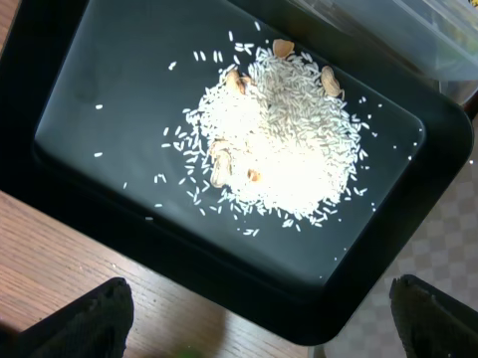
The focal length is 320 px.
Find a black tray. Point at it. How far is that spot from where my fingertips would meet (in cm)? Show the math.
Where the fingertips would meet: at (256, 294), depth ≈ 9.5 cm
Black tray: at (291, 277), depth ≈ 25.6 cm
Ahead = object depth − fingertip depth = 25.6 − 9.5 = 16.1 cm
Right of the fingertips ≈ 2.6 cm
Down from the fingertips ≈ 4.4 cm
Total distance = √(ahead² + right² + down²) = √(16.1² + 2.6² + 4.4²) = 16.9 cm
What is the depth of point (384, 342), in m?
0.265
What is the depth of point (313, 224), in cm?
24.5
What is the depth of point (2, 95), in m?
0.199
